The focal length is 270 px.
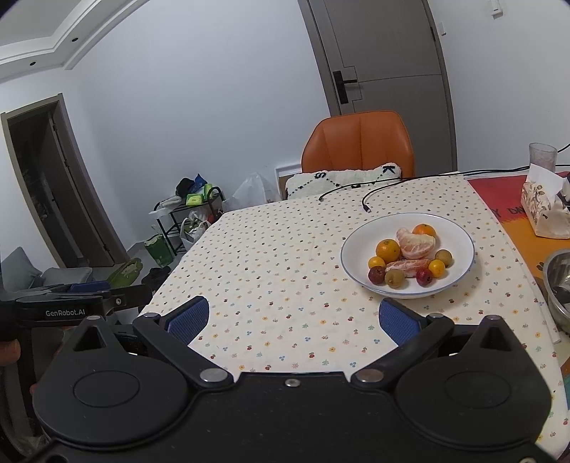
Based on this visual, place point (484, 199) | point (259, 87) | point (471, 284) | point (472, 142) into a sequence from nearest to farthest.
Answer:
point (471, 284)
point (484, 199)
point (472, 142)
point (259, 87)

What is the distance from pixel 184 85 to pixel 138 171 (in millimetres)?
965

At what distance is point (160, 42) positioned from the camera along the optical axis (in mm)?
1526

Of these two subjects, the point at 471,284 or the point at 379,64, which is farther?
the point at 379,64

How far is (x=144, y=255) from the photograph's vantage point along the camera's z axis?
2.537 metres

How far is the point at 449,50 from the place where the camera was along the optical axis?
3.814 feet

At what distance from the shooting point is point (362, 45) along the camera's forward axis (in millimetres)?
1396

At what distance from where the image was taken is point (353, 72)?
4.971 ft

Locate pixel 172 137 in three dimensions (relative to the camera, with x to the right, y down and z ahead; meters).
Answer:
(-1.013, -0.822, 1.970)

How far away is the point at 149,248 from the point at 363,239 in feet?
7.213

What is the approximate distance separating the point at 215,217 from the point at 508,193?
1926 millimetres

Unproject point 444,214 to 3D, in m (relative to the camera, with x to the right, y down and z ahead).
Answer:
(0.311, -0.043, 0.482)

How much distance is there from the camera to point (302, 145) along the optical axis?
1864mm

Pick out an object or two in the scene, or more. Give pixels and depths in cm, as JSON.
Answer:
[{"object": "white blue-rimmed bowl", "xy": [460, 235], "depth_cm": 36.2}]

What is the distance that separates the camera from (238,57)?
157.3cm

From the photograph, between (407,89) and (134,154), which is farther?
(134,154)

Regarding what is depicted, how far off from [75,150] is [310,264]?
2.845 m

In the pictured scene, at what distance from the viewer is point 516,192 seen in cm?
46.9
